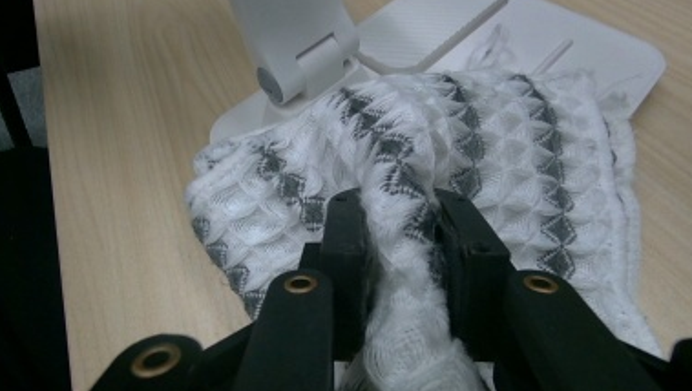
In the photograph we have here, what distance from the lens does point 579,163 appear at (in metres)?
0.115

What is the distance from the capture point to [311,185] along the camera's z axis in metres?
0.104

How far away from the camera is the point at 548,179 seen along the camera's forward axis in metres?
0.111

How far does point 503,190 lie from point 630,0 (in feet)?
0.624

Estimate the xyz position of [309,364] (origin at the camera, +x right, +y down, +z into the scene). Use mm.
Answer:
(-5, 22, 51)

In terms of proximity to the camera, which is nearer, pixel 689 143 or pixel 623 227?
pixel 623 227

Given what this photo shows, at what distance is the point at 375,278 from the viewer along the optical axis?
8.0 cm

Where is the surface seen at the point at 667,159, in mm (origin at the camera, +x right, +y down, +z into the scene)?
(127, -14, 151)

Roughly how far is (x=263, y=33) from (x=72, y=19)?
0.202m

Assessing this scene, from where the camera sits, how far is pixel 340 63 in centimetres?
14.8

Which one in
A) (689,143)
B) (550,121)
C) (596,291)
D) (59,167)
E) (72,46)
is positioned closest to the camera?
(596,291)

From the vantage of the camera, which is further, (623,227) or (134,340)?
(134,340)

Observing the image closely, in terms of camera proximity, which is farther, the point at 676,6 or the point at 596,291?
the point at 676,6

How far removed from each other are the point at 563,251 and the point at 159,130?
17.3 centimetres

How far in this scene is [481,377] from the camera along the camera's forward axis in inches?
2.88

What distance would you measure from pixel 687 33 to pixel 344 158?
0.694 ft

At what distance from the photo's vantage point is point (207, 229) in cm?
10.6

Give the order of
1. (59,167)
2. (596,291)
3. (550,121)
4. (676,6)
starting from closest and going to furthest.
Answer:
(596,291), (550,121), (59,167), (676,6)

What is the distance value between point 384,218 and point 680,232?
0.397ft

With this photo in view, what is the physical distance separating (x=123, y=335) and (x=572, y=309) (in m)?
0.133

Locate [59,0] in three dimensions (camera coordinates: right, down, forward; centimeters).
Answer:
(-18.8, -12.8, 26.7)

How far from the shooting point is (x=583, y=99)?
130 mm

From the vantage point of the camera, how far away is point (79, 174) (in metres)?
0.175
